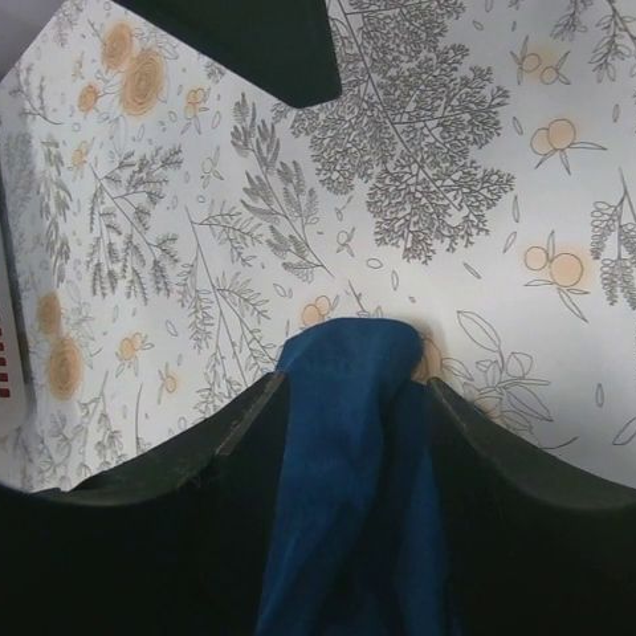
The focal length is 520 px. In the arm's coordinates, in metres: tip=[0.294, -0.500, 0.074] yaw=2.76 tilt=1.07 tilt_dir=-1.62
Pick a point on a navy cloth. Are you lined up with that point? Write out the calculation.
Navy cloth: pixel (358, 559)
Going straight down, the gripper lands at: (414, 384)
Offset right in the image ≈ -0.010 m
Offset up in the image ≈ -0.056 m
Image right, in the arm's axes = (cos(yaw), sin(yaw)) = (cos(2.76), sin(2.76)) = (-0.928, 0.372)
Image up, in the arm's axes = (-sin(yaw), cos(yaw)) = (-0.372, -0.928)
Move = offset right · image right + offset up · image up = -0.010 · (-0.928, 0.372) + (-0.056) · (-0.372, -0.928) = (0.030, 0.048) m
Goal = tip + move = (0.294, -0.500) + (0.030, 0.048) = (0.324, -0.452) m
Length of the move = √(0.030² + 0.048²) = 0.057 m
Lined up (within 0.02 m)? 0.057 ≥ 0.02, so no
